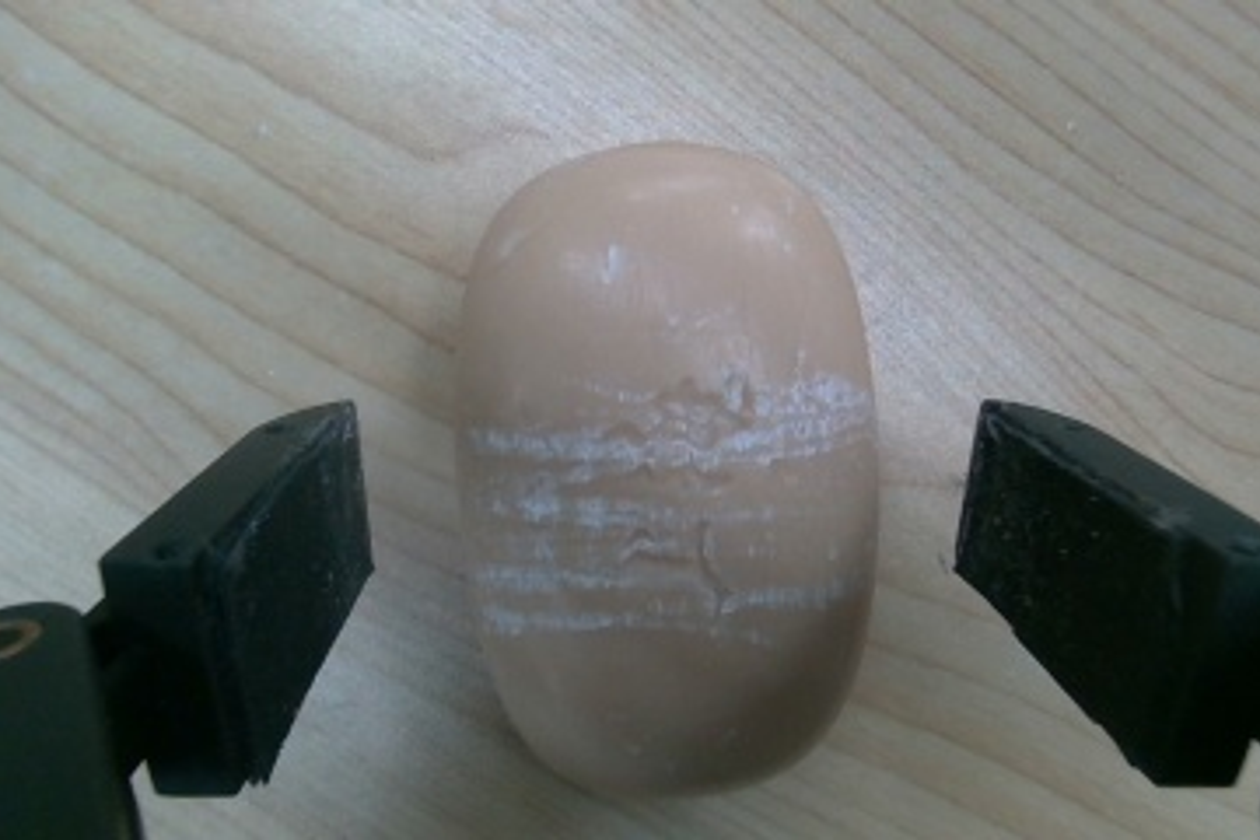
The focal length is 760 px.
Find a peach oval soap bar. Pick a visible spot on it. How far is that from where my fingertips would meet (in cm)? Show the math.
Where the fingertips would meet: pixel (681, 463), depth ≈ 11.2 cm
Peach oval soap bar: pixel (666, 404), depth ≈ 9.5 cm
Forward = object depth - fingertip depth = 9.5 - 11.2 = -1.7 cm
Right of the fingertips ≈ -0.3 cm
Down from the fingertips ≈ -0.8 cm
Distance = √(forward² + right² + down²) = √((-1.7)² + (-0.3)² + (-0.8)²) = 1.9 cm
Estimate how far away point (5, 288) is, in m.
0.115
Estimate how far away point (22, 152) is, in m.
0.113
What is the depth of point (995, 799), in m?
0.131
